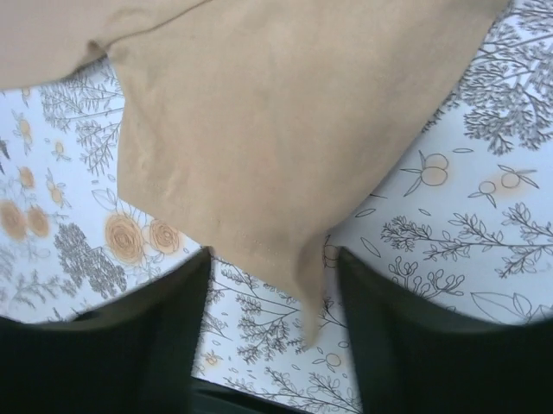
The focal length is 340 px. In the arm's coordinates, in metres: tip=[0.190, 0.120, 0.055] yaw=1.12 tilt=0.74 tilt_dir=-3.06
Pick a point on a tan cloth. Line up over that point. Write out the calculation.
Tan cloth: pixel (271, 109)
Spot straight below the gripper: (309, 226)
Error right in the image ≈ -0.022 m
Error up in the image ≈ 0.062 m
Image right, in the arm's axes = (cos(yaw), sin(yaw)) = (cos(1.12), sin(1.12)) = (0.436, 0.900)
Image up, in the arm's axes = (-sin(yaw), cos(yaw)) = (-0.900, 0.436)
Move = error right × image right + error up × image up = -0.022 × (0.436, 0.900) + 0.062 × (-0.900, 0.436) = (-0.065, 0.007) m
New position = tip + move = (0.190, 0.120) + (-0.065, 0.007) = (0.125, 0.127) m
Length of the move = √((-0.065)² + 0.007²) = 0.065 m
Already lined up (within 0.02 m)? 0.065 ≥ 0.02, so no
